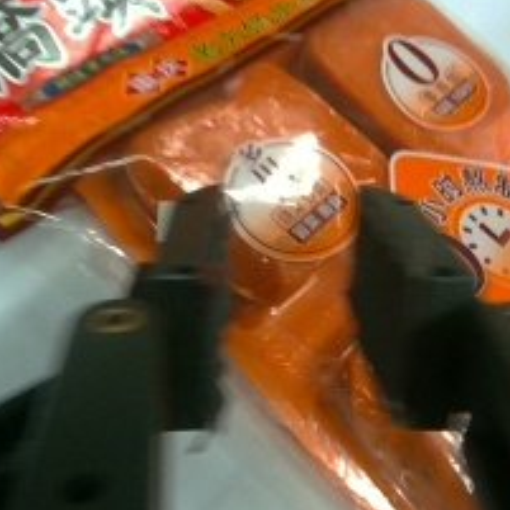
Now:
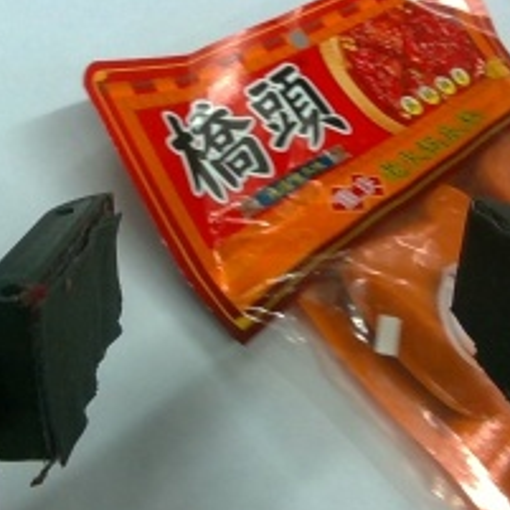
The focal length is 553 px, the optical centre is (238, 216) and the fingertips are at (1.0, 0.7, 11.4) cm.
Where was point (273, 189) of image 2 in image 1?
[63, 79]
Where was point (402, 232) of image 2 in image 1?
[199, 113]
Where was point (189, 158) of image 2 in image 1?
out of view
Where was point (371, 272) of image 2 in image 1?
[155, 155]
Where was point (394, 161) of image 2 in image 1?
[210, 42]
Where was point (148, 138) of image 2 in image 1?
out of view
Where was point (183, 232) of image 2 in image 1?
out of view
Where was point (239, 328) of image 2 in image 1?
[1, 225]
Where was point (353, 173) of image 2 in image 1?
[159, 57]
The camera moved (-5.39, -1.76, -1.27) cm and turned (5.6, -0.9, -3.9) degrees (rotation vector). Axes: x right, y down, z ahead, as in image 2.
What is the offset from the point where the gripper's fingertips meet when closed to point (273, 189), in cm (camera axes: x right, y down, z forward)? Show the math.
In image 1: (63, 79)
Lens distortion: small
Corrected for the turn = (63, 79) rotated by (-5.6, 0.9, 3.9) degrees = (84, 125)
Shift in x = 84 - 273 = -189 px
Pixels from centre = 84 - 238 = -154 px
Depth = (focal length * move right - pixels from centre * move ahead) / shift = (553 * (-5.39) - (-154) * (-1.27)) / (-189) = (-2980.67 - 195.58) / (-189) = -3176.25 / (-189) = 16.8 cm
Right of the camera = (x - centre x) * depth / focal length = (273 - 238) * 16.8 / 553 = 1.1 cm
Down from the camera = (y - centre y) * depth / focal length = (189 - 216) * 16.8 / 553 = -0.8 cm
From the fingertips = (right, down, depth) - fingertips = (1.1, -0.8, 16.8) - (1.0, 0.7, 11.4) = (0.1, -1.5, 5.4) cm
Is that point where the fingertips would close? no
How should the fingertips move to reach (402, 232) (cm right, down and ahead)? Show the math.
In image 1: (199, 113)
Lens distortion: small
Corrected for the turn = (199, 113) rotated by (-5.6, 0.9, 3.9) degrees = (213, 166)
Shift in x = 213 - 402 = -189 px
Pixels from centre = 213 - 238 = -25 px
Depth = (focal length * move right - pixels from centre * move ahead) / shift = (553 * (-5.39) - (-25) * (-1.27)) / (-189) = (-2980.67 - 31.75) / (-189) = -3012.42 / (-189) = 15.9 cm
Right of the camera = (x - centre x) * depth / focal length = (402 - 238) * 15.9 / 553 = 4.7 cm
Down from the camera = (y - centre y) * depth / focal length = (232 - 216) * 15.9 / 553 = 0.5 cm
From the fingertips = (right, down, depth) - fingertips = (4.7, 0.5, 15.9) - (1.0, 0.7, 11.4) = (3.7, -0.2, 4.5) cm
Is that point where the fingertips would close? no
